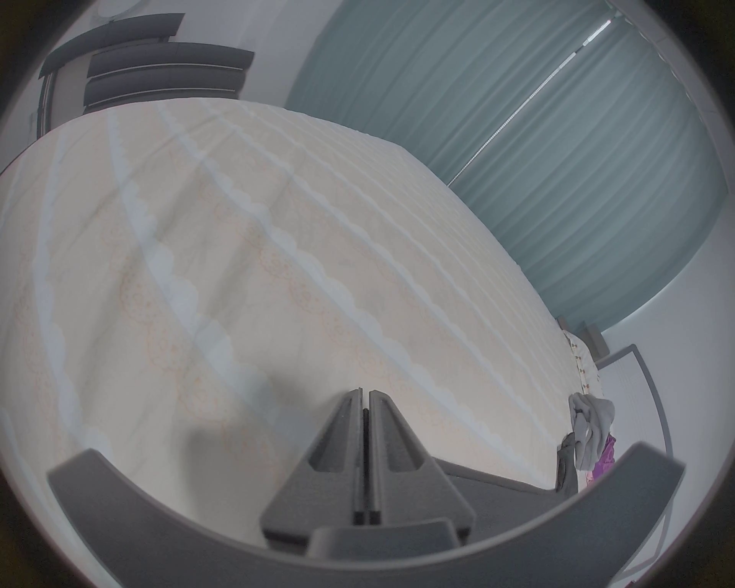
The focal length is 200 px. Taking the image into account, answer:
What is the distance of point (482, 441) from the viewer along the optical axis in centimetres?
13.3

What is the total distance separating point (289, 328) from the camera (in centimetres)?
10.4

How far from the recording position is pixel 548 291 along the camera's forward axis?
107.3 centimetres

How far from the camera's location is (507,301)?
367mm

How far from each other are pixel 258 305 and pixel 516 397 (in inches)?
11.65

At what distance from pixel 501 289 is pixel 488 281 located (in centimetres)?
6.5

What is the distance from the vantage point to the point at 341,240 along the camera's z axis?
0.169 metres

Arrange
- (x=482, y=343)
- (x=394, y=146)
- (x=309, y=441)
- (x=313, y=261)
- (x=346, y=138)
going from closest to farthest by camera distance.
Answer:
1. (x=309, y=441)
2. (x=313, y=261)
3. (x=482, y=343)
4. (x=346, y=138)
5. (x=394, y=146)

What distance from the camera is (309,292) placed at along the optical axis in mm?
124

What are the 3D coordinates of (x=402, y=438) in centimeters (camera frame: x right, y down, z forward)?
(1.3, 5.2, 6.1)

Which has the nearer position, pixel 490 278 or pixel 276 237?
pixel 276 237

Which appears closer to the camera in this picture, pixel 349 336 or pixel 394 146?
pixel 349 336

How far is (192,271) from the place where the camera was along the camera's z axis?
8.6 centimetres

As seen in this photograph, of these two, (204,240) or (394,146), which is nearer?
(204,240)

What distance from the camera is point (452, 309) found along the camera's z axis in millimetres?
211

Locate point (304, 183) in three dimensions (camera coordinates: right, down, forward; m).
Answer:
(-0.066, -0.117, 0.189)

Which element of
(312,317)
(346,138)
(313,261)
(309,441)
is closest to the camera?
(309,441)

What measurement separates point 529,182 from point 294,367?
145.2cm

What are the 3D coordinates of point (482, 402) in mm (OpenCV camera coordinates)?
(111, 103, 158)

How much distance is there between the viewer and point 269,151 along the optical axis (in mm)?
192

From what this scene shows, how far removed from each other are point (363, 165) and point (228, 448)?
0.413 metres

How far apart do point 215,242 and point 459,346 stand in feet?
0.715

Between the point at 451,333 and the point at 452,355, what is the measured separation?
0.024 metres
